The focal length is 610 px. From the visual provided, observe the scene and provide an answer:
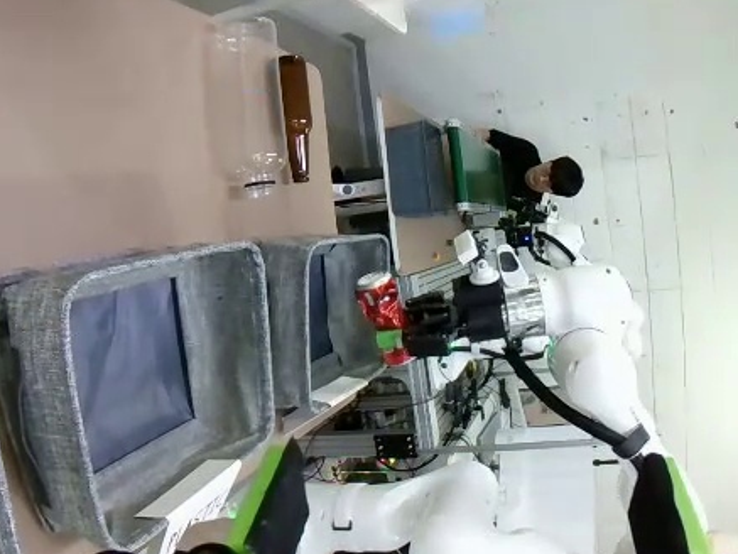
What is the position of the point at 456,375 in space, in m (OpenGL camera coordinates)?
(0.292, -0.330, -2.016)

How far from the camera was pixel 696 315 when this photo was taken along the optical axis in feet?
9.182

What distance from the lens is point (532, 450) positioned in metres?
1.880

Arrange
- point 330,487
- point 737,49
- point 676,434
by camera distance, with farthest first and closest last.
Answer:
point 676,434, point 737,49, point 330,487

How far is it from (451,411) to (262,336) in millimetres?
1518

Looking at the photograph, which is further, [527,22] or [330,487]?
[527,22]

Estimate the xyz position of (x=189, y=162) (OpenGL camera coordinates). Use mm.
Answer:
(-215, 137, -707)

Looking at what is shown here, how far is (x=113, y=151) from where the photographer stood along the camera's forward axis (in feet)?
1.932

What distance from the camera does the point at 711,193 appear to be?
2698 millimetres

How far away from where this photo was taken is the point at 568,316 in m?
0.779

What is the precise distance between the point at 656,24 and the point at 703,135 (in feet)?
2.031

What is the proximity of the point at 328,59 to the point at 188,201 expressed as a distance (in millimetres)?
2530

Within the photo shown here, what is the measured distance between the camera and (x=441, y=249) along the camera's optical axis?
2321 millimetres

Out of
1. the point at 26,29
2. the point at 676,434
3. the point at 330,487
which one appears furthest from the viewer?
the point at 676,434

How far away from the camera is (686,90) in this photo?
267.7cm

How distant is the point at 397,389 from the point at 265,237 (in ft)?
4.213

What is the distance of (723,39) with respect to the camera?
2.557 m

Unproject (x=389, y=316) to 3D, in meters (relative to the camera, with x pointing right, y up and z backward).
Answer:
(0.026, -0.052, -0.801)

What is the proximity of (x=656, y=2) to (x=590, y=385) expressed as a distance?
2713 millimetres

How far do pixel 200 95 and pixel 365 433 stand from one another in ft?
5.029

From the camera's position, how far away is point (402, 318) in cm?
81.5

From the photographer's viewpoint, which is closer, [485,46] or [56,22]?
[56,22]

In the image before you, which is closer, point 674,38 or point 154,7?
point 154,7
